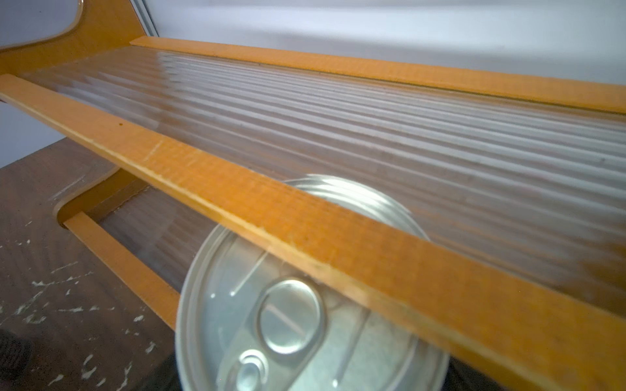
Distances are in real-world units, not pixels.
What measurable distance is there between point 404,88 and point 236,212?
11.6cm

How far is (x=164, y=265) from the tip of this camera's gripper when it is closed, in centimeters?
21.1

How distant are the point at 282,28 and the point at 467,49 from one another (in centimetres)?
29.3

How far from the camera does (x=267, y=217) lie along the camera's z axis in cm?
6.4

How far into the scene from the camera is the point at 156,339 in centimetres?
18.7

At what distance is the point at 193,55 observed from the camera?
204 millimetres

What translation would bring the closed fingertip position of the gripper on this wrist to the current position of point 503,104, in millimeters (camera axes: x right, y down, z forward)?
(94, -90, 14)

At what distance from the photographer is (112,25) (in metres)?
0.24

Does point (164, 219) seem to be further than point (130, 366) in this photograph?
Yes

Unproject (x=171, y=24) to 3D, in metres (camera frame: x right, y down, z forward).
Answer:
(-0.333, -0.357, 0.508)

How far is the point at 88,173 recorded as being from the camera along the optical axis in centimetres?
35.5

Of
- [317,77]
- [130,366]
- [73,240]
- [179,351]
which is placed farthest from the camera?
[73,240]

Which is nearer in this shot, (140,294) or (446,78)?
(446,78)

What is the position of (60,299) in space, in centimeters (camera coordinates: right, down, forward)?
(-25.2, 10.2, 21.7)

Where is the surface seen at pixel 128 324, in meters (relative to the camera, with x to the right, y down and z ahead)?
(-0.168, 0.113, 0.197)

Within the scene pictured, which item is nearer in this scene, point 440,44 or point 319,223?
point 319,223

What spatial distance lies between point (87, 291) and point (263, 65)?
270 mm

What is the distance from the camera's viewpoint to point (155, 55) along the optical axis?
0.22 metres

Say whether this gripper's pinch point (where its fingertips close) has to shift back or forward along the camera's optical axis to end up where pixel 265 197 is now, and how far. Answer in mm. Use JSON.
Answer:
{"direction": "back", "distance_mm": 25}

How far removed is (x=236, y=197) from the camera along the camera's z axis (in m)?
0.07

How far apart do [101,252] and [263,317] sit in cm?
26.3

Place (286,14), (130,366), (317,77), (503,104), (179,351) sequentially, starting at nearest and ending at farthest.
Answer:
1. (179,351)
2. (503,104)
3. (317,77)
4. (130,366)
5. (286,14)

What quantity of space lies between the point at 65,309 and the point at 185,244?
4.41 inches

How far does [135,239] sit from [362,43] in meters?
0.40

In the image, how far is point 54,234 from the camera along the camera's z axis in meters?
0.27

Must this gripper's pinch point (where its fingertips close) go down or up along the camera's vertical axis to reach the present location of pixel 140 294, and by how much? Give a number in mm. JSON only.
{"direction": "down", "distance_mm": 36}

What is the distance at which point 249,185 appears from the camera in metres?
0.07
